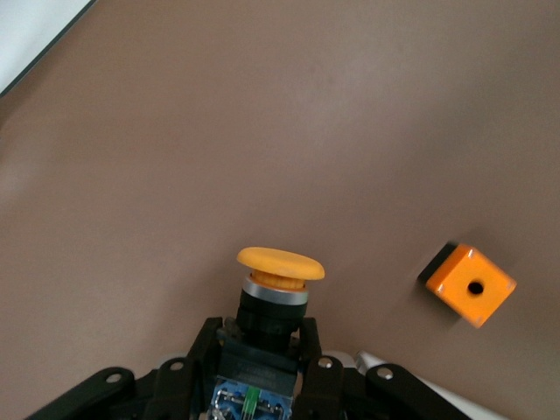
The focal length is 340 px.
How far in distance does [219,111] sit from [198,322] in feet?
1.026

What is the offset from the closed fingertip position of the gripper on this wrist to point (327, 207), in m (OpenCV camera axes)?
(0.077, -0.065, 0.326)

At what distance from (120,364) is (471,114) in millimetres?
637

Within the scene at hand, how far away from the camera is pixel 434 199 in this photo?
19.10 inches

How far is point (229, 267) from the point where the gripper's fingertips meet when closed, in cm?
34.4

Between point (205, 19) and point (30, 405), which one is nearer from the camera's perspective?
point (205, 19)

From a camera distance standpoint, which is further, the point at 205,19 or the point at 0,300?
the point at 0,300

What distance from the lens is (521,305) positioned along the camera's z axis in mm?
493

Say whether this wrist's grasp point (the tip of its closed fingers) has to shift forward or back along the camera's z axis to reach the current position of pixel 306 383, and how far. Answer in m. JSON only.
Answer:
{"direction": "back", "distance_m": 0.060}

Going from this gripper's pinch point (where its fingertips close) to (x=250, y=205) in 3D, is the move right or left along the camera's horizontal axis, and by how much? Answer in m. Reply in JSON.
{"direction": "left", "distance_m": 0.035}

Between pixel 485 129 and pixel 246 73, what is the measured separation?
0.348m

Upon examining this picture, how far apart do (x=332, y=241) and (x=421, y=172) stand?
160 millimetres

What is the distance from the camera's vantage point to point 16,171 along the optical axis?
0.497 meters

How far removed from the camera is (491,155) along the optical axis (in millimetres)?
478

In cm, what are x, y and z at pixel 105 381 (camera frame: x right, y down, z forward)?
(-5.6, 5.4, 10.6)

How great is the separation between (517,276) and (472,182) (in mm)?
154

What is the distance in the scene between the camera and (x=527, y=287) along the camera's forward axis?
0.491 meters

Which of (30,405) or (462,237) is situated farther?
(30,405)

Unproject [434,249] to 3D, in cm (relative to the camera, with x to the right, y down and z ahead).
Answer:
(22.2, 5.6, 49.1)

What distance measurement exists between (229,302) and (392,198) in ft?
0.929

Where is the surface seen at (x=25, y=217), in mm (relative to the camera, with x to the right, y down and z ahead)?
(-384, 9, 502)

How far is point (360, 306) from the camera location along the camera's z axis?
500mm

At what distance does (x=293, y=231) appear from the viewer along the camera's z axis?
1.620 feet

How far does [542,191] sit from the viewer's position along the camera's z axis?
0.480 metres

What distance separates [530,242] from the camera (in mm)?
486
